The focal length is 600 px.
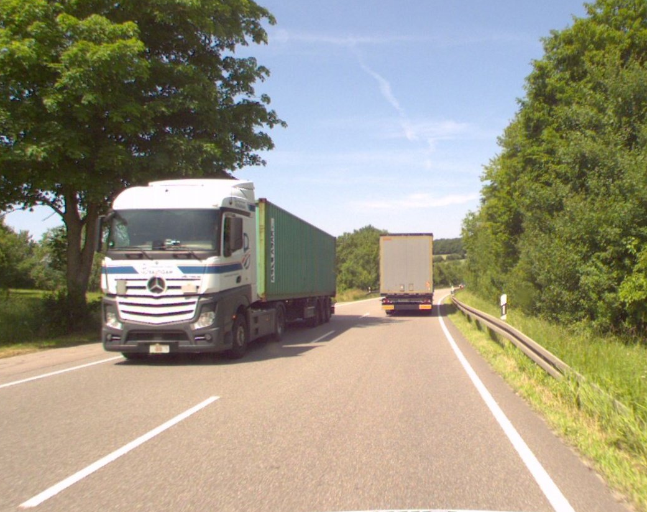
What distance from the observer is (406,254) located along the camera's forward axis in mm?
27629

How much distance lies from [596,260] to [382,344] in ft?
18.4

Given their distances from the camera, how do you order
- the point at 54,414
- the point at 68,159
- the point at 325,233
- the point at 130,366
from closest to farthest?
the point at 54,414
the point at 130,366
the point at 68,159
the point at 325,233

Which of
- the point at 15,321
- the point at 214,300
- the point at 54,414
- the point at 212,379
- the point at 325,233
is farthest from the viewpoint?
the point at 325,233

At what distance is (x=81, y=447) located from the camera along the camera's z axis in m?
6.12

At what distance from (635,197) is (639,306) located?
2.23 m

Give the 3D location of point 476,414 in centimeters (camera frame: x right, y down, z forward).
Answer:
(185, 186, 693)

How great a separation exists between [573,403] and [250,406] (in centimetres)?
400

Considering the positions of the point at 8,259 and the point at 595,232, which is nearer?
the point at 595,232

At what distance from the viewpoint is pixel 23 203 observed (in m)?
21.2

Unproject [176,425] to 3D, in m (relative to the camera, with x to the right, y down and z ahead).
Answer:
(-1.59, 1.88, 6.93)

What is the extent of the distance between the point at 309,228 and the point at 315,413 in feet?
47.9

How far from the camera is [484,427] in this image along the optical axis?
618 centimetres

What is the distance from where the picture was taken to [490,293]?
4266cm

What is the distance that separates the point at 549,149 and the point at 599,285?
22.5 feet

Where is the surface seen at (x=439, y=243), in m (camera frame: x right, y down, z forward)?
(5.45, -0.54, 27.46)

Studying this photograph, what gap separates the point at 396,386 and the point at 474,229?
193 feet

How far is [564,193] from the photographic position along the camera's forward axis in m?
14.2

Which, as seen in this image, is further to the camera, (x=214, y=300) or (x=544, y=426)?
(x=214, y=300)

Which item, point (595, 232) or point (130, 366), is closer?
point (130, 366)

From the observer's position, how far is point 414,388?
8705 mm

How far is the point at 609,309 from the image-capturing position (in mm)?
12472

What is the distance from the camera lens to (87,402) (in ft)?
28.1
